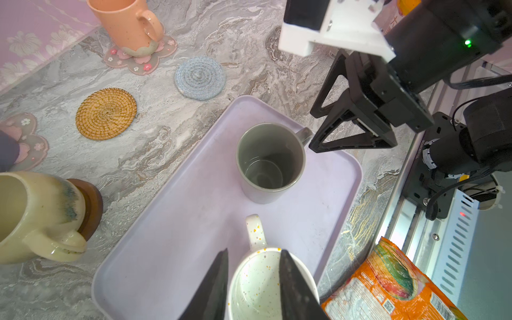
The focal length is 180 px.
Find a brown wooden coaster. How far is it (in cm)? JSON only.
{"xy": [93, 198], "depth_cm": 28.3}
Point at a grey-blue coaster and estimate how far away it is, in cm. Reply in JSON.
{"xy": [200, 77], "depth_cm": 37.6}
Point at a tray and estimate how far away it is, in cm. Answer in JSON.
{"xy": [148, 277], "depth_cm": 25.7}
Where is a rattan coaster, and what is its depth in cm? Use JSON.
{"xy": [107, 111], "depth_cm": 34.2}
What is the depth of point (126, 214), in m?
0.287
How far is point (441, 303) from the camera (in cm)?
23.6
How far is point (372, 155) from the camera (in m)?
0.338
